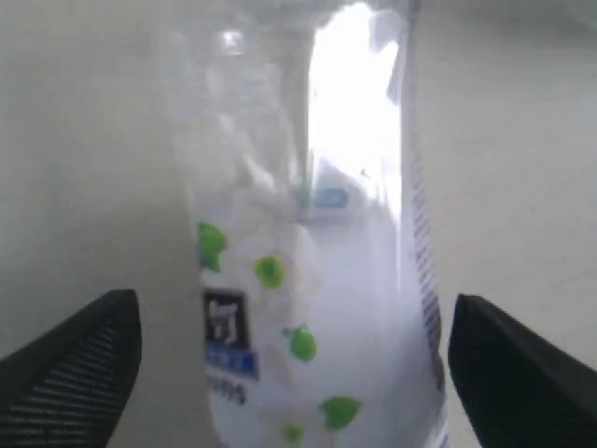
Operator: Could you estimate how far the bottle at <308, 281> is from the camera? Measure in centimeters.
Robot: 9.5 cm.
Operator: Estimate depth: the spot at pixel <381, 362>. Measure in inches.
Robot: Depth: 4.0 in.
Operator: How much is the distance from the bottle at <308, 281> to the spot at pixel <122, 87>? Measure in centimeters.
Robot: 9.4 cm
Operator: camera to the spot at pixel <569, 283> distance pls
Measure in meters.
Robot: 0.167 m, roughly.
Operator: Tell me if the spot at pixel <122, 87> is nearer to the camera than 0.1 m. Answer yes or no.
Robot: No.
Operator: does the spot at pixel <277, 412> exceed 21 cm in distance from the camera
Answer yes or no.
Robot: No.
